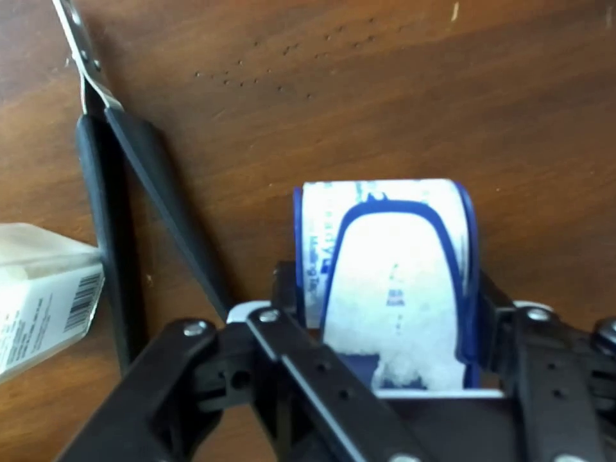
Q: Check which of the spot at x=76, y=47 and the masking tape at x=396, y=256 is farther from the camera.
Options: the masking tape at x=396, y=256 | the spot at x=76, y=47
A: the spot at x=76, y=47
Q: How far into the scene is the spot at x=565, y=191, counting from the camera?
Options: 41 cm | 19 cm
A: 19 cm
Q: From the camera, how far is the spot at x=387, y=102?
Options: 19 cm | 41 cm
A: 19 cm
